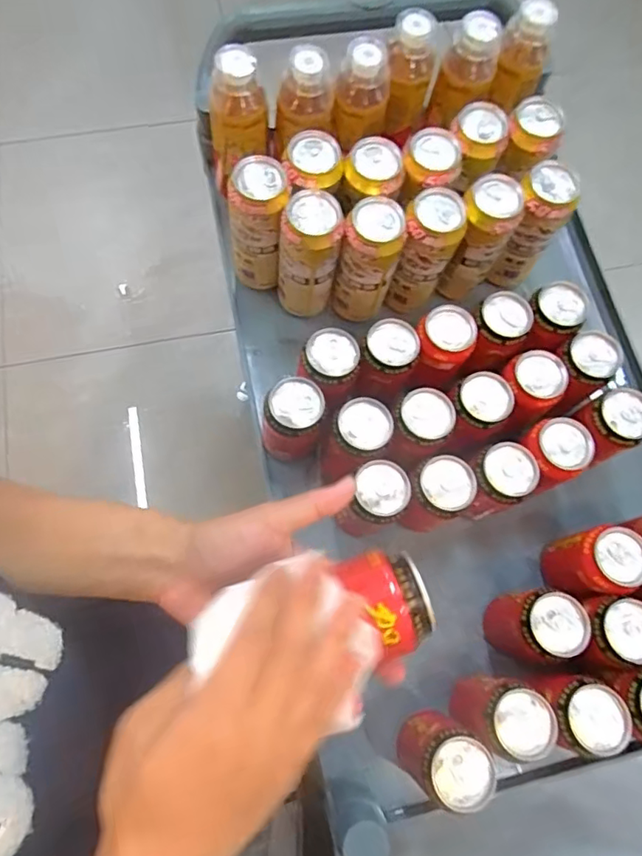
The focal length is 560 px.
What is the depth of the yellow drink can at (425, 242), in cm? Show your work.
Edges: (443, 187), (414, 310)
True size: about 14.4 cm
Size in pixels = sqrt((443 - 414)^2 + (310 - 187)^2) = 126 px
Depth = focal length * true size / size in pixels = 560 * 14.4 / 126 = 64.0 cm
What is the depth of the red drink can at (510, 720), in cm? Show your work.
Edges: (452, 690), (556, 743)
True size: about 10.9 cm
Size in pixels = sqrt((556 - 452)^2 + (743 - 690)^2) = 117 px
Depth = focal length * true size / size in pixels = 560 * 10.9 / 117 = 52.2 cm
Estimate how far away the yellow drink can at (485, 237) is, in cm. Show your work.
Edges: (500, 173), (462, 299)
True size: about 15.1 cm
Size in pixels = sqrt((500 - 462)^2 + (299 - 173)^2) = 132 px
Depth = focal length * true size / size in pixels = 560 * 15.1 / 132 = 64.1 cm
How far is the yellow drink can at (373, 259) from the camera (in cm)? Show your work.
Edges: (382, 196), (357, 322)
True size: about 14.3 cm
Size in pixels = sqrt((382 - 357)^2 + (322 - 196)^2) = 128 px
Depth = focal length * true size / size in pixels = 560 * 14.3 / 128 = 62.6 cm
